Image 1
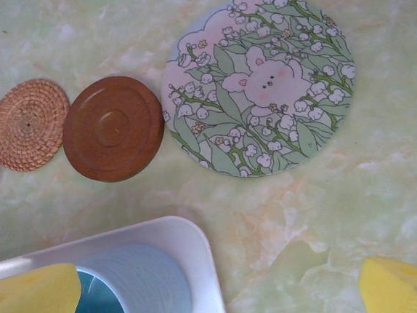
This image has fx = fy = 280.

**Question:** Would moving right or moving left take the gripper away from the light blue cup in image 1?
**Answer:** Right

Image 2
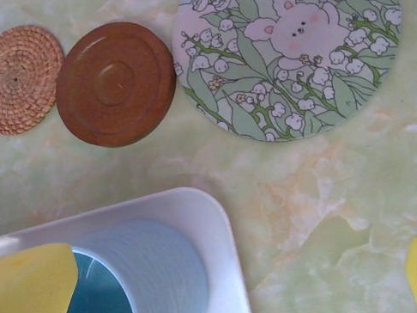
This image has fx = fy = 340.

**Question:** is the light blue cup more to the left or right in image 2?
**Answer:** Left

